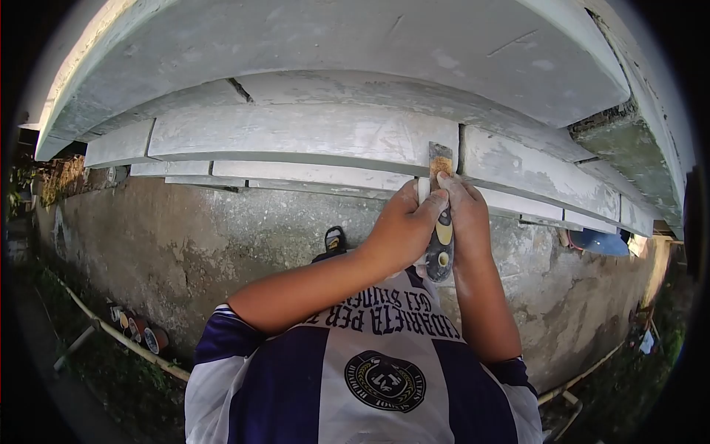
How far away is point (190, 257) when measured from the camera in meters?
1.465

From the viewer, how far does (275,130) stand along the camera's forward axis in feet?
1.014

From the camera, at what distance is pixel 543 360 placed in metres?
1.527

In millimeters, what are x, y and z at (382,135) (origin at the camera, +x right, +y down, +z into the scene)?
(39, -126, 305)

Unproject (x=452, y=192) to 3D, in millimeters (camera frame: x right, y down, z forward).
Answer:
(115, -37, 249)

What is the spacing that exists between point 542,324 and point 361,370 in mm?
2420

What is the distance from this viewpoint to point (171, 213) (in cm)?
148.3

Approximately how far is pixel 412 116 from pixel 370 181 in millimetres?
299

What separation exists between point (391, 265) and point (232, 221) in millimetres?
1481

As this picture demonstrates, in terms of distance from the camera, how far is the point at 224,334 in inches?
8.95

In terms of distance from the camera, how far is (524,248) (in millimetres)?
1388

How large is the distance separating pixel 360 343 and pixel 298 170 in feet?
1.574

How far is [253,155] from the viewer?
1.192 feet

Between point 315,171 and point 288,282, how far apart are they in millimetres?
389

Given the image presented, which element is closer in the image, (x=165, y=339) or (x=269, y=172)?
(x=269, y=172)

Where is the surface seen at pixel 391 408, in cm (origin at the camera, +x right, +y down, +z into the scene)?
(3.0, 15.3, 14.1)

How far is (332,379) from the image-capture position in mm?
165

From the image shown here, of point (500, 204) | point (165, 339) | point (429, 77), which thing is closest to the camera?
point (429, 77)

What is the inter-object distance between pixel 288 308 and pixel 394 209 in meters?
0.166

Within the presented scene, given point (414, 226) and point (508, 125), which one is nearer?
point (414, 226)

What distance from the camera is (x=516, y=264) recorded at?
54.87 inches

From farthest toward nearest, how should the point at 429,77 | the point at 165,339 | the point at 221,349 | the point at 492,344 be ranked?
the point at 165,339
the point at 492,344
the point at 221,349
the point at 429,77

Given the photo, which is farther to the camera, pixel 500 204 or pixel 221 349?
pixel 500 204
